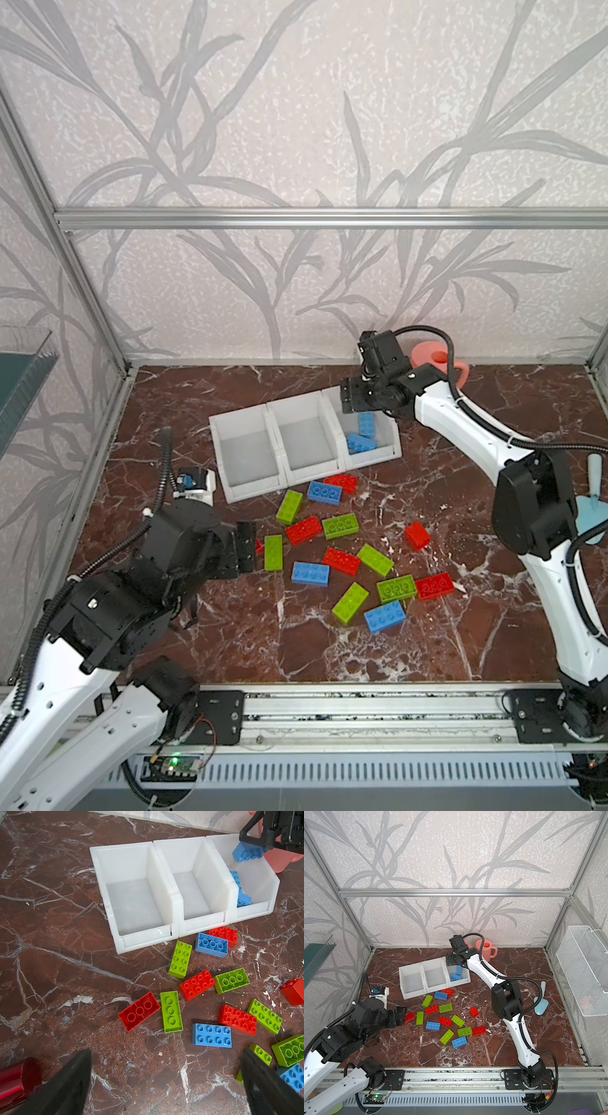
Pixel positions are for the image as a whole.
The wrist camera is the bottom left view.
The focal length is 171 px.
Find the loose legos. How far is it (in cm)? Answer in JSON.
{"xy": [197, 984], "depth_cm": 31.6}
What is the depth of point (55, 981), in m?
0.294
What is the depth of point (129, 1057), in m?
0.274
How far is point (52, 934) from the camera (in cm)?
32.2
